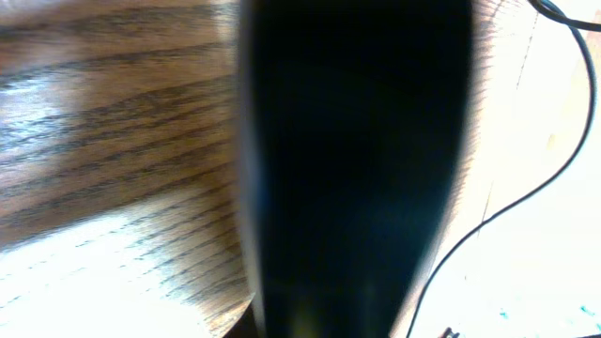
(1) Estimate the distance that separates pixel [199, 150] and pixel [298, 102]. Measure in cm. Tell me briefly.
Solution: Around 3.9 centimeters.
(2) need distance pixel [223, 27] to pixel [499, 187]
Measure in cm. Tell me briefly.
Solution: Looks like 48.5 centimeters.
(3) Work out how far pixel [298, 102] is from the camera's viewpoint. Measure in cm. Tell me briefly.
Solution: 11.1 centimeters, roughly.
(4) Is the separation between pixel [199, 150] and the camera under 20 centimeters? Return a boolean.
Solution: True
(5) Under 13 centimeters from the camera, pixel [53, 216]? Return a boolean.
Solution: True
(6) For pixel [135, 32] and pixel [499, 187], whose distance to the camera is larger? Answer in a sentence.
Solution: Pixel [499, 187] is the farther one.
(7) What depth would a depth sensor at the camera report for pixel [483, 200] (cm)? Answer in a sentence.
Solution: The depth is 40.7 centimeters.
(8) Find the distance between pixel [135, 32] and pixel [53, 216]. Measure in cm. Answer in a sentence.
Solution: It's about 5.4 centimeters.
